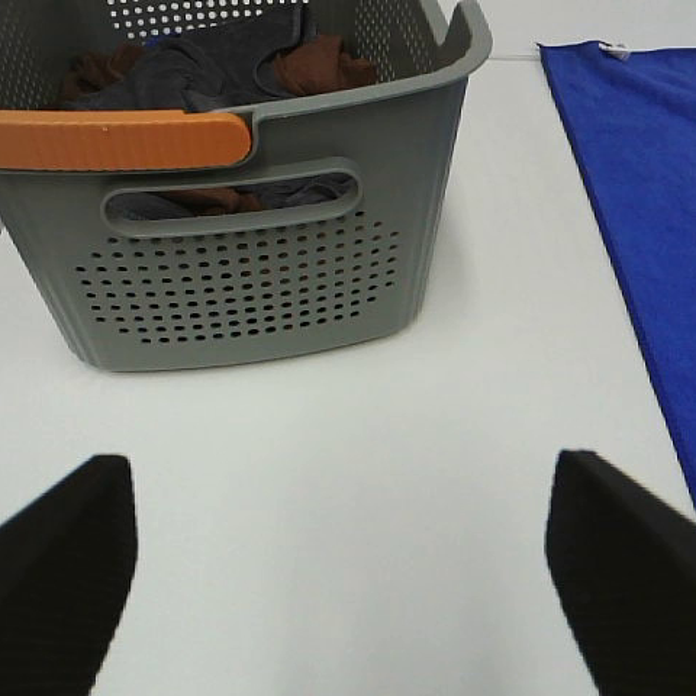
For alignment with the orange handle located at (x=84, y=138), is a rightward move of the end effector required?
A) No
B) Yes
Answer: A
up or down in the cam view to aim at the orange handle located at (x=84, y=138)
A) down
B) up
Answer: B
